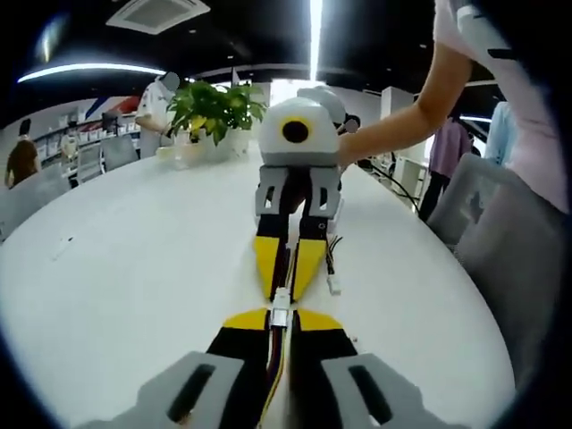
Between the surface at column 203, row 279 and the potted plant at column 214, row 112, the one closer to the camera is the surface at column 203, row 279.
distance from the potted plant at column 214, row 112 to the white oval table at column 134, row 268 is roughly 55.9 cm
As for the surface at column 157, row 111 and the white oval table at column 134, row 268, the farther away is the surface at column 157, row 111.
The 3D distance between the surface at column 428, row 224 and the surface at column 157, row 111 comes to 157.0 cm.
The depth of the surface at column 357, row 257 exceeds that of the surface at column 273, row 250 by 4.8 cm.
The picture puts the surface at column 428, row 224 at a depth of 28.1 cm.
